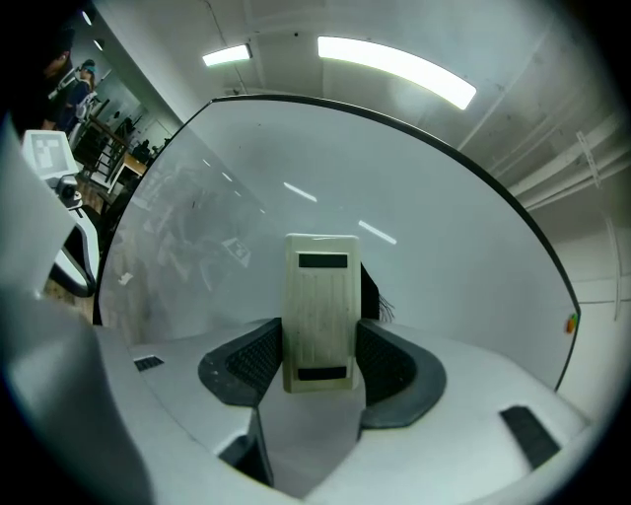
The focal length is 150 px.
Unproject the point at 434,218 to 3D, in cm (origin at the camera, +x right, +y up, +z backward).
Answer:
(12.7, 3.2, -13.6)

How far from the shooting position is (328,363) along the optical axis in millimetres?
86

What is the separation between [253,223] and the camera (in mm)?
162

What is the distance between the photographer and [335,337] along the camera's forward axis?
8.9 centimetres

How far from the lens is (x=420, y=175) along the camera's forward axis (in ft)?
0.496

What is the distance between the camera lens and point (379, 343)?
66 millimetres

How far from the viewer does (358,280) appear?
0.311 feet

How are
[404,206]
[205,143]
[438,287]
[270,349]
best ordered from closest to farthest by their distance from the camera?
[270,349]
[438,287]
[404,206]
[205,143]

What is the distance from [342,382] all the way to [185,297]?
7.98 inches

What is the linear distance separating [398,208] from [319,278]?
0.116 metres

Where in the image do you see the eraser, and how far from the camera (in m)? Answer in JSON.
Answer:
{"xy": [319, 310], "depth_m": 0.090}

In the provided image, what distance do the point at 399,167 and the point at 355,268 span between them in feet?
0.489

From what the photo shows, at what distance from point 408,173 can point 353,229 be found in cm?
10.4

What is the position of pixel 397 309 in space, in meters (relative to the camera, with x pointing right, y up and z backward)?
(0.073, -0.056, -0.121)

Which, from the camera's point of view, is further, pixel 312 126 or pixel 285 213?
pixel 312 126

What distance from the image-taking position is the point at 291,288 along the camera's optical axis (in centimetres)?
9.2

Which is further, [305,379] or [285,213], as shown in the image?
[285,213]

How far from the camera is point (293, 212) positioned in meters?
0.158
